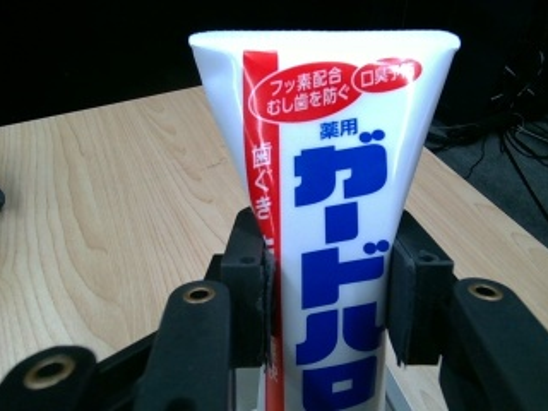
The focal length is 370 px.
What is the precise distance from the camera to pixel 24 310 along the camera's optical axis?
27.1 centimetres

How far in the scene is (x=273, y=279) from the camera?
8.0 cm

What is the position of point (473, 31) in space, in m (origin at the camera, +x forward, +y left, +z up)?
(1.315, -0.728, 0.634)

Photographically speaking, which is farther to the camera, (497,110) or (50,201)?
(497,110)

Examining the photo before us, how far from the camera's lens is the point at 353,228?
0.255ft

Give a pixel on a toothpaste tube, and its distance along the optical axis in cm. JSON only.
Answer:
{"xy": [331, 206], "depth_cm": 7.6}

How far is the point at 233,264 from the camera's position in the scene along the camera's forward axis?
0.072 metres

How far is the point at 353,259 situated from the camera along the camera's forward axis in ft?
0.262

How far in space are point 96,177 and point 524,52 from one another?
162.4 cm

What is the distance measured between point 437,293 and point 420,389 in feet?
0.668

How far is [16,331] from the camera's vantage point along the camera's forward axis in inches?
10.26

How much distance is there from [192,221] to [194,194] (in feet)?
0.112

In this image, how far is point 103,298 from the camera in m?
0.279

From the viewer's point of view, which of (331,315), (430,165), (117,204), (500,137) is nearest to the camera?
(331,315)

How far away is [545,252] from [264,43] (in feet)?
1.167

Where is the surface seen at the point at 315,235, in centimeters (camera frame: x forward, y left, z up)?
(7.8, -0.9, -0.6)

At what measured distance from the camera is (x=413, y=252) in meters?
0.075

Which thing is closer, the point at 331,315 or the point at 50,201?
the point at 331,315
